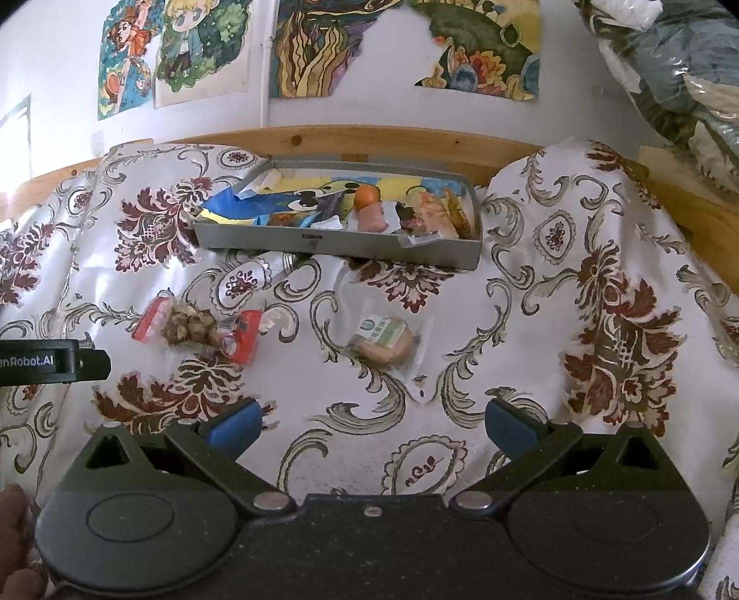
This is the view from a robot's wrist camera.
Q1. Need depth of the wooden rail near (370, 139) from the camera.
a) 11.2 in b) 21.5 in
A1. b)

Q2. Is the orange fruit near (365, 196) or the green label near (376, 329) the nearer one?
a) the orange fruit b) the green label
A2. b)

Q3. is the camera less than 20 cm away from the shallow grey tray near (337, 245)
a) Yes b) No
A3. b)

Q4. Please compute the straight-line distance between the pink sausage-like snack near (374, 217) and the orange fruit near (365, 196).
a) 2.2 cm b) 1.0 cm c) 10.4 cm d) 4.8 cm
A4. d)

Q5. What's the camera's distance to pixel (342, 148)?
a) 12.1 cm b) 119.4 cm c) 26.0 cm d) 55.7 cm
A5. d)

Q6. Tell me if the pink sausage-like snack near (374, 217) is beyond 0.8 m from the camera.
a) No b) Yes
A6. a)

